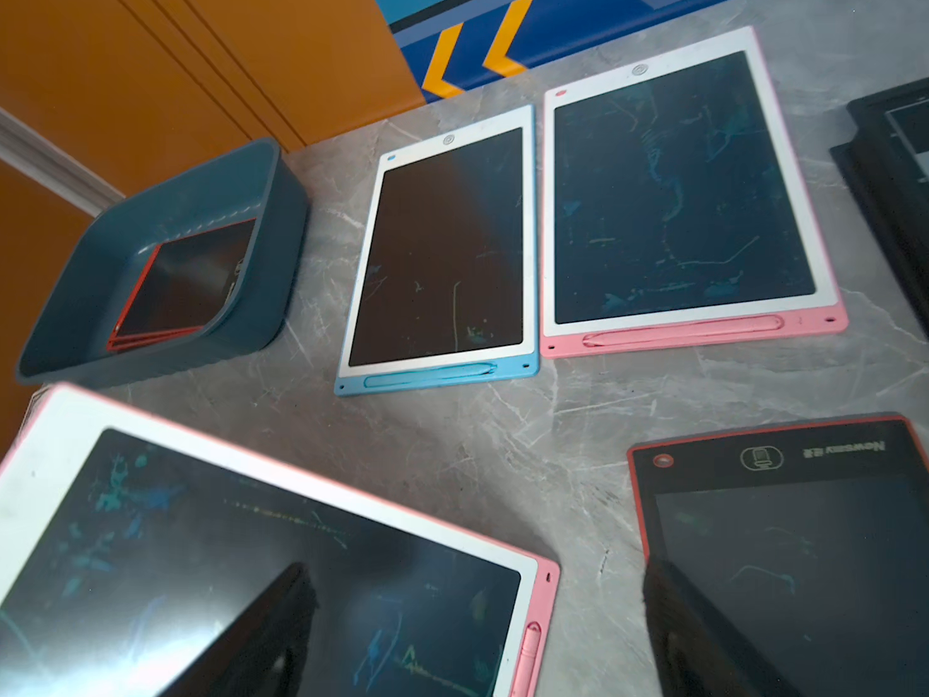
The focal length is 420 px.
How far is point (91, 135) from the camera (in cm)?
64.9
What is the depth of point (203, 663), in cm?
6.7
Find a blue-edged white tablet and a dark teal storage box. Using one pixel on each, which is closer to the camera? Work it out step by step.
Blue-edged white tablet: pixel (443, 308), depth ≈ 38.2 cm
Dark teal storage box: pixel (246, 184), depth ≈ 53.7 cm
Depths: 38.2 < 53.7
Closer to the camera: blue-edged white tablet
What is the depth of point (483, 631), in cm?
22.4
